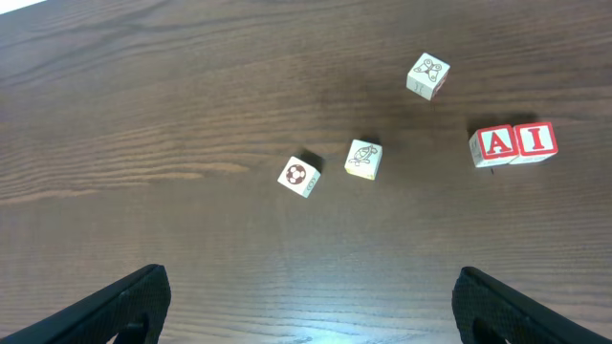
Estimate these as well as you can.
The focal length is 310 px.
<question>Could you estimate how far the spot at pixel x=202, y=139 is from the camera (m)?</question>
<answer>It's roughly 0.39 m from the lens.</answer>
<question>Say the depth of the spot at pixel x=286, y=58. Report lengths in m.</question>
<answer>That's 0.39 m.</answer>
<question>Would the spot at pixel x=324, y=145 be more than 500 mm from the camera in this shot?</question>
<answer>No</answer>
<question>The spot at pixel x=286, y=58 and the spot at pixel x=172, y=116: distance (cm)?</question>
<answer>~17 cm</answer>
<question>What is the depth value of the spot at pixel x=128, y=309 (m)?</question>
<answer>Roughly 0.08 m.</answer>
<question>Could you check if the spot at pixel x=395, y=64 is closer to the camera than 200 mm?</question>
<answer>No</answer>
